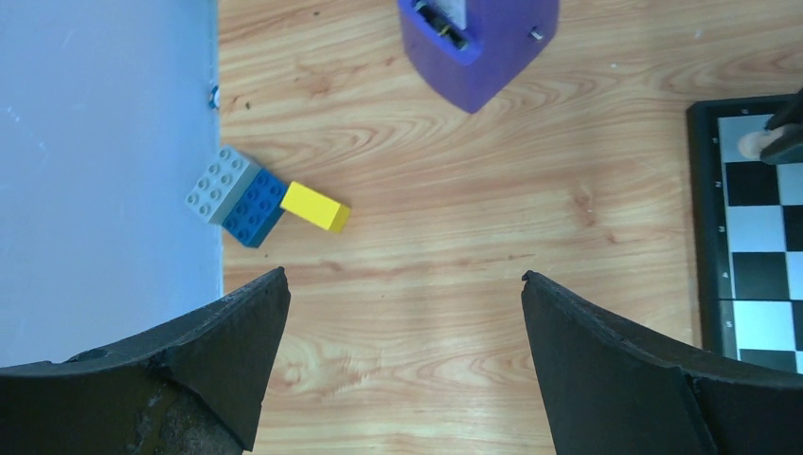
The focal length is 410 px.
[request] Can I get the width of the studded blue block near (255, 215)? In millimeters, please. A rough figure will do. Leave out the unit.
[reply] 37
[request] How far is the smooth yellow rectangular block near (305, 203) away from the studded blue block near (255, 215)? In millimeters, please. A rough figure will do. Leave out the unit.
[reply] 50
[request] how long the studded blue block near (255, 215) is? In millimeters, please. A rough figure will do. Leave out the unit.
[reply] 62
